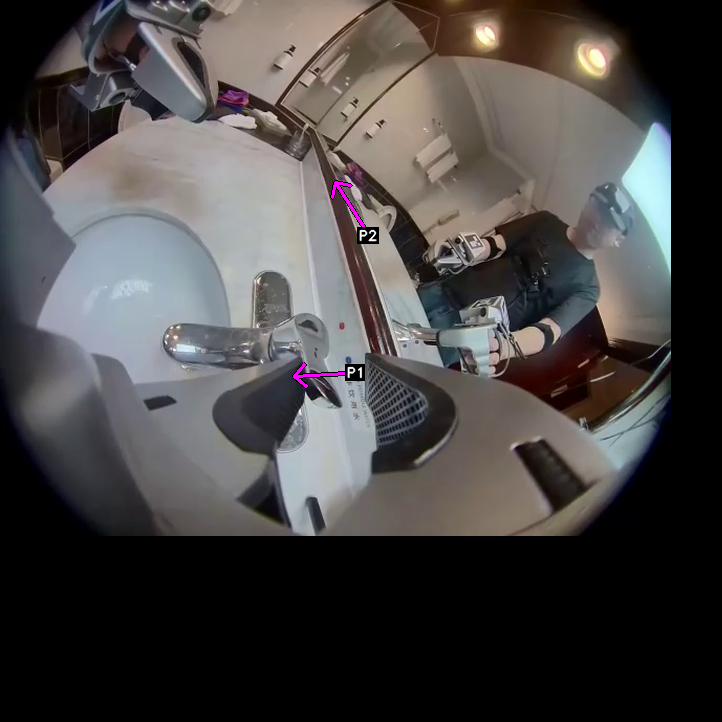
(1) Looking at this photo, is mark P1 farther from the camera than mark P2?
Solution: no
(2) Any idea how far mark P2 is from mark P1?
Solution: I get 15.7 inches.
